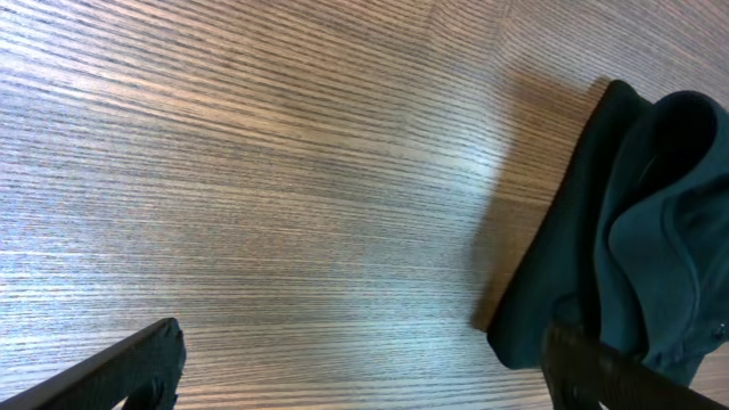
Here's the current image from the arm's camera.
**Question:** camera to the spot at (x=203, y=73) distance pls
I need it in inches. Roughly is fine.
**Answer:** The spot at (x=203, y=73) sits about 5 in away.

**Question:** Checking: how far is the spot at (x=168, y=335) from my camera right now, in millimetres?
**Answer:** Around 88 mm.

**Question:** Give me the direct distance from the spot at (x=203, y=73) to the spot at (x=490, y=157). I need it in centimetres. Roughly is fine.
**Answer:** Around 14 cm, point to point.

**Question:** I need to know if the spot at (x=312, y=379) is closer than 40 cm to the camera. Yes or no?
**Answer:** Yes.

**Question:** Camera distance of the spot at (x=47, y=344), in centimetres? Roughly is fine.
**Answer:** 14 cm from the camera.

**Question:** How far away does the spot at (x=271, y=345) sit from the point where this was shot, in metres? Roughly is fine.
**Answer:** About 0.18 m from the camera.

